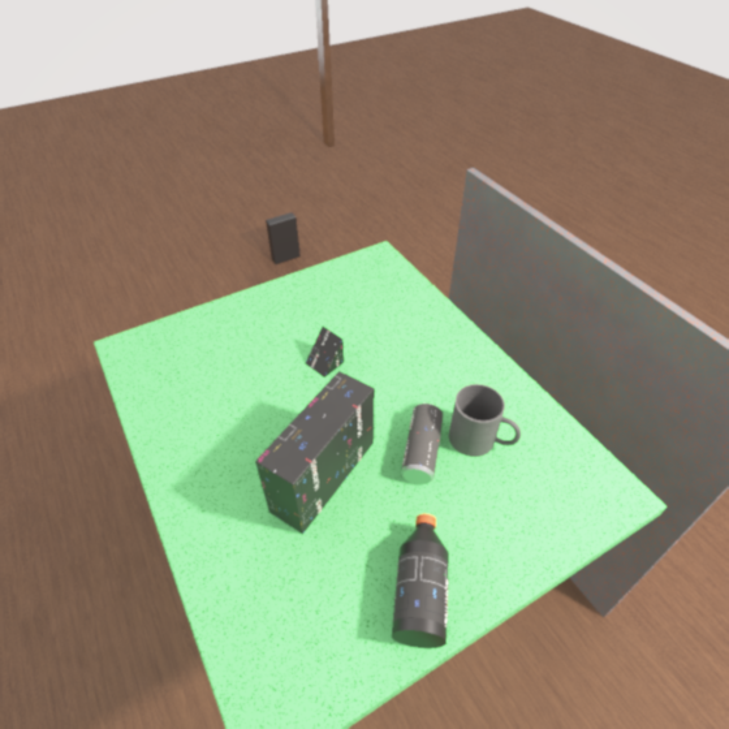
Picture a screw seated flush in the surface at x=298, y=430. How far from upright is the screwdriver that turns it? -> 0 deg
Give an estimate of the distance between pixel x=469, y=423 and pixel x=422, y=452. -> 8.6 centimeters
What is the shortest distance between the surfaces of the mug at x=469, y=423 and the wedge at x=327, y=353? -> 24.7 centimeters
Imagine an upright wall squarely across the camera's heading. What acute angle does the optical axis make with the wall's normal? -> 47 deg
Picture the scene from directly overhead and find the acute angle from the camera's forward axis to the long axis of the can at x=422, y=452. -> 12 deg
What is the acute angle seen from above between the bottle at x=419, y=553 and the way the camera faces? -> 8 deg
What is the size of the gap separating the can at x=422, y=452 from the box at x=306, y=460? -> 5.6 centimeters
